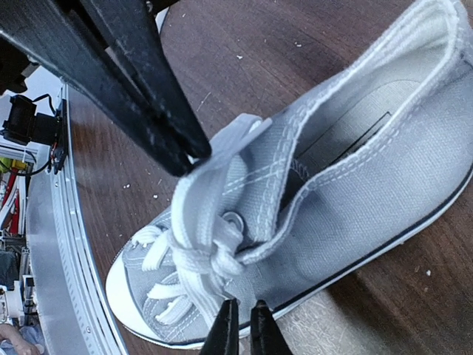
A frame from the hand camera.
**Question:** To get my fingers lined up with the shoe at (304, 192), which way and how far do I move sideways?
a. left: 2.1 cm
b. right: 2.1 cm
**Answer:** b

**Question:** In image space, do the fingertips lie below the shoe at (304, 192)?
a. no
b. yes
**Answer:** b

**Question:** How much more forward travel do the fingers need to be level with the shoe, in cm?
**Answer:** 1.3 cm.

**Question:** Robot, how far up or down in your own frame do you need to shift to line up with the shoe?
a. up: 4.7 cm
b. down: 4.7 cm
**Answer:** a

